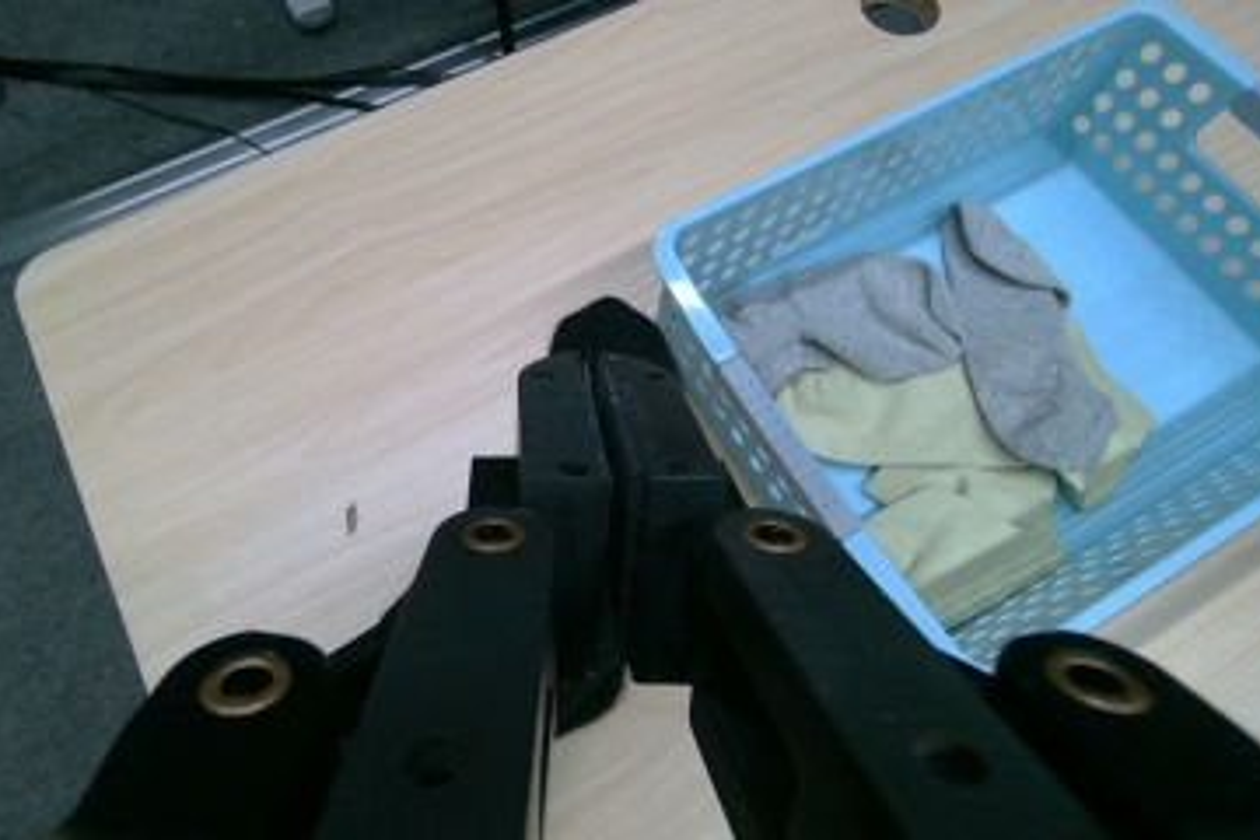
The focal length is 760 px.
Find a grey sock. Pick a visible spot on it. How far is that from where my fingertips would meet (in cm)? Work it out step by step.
Where the fingertips would meet: pixel (606, 434), depth ≈ 11.2 cm
Grey sock: pixel (1048, 411), depth ≈ 35.3 cm
Ahead = object depth − fingertip depth = 35.3 − 11.2 = 24.1 cm
Right of the fingertips ≈ 22.9 cm
Down from the fingertips ≈ -0.6 cm
Straight-line distance = √(ahead² + right² + down²) = √(24.1² + 22.9² + (-0.6)²) = 33.3 cm
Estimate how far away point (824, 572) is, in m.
0.071
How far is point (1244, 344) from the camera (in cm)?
38.9
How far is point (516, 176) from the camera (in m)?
0.433
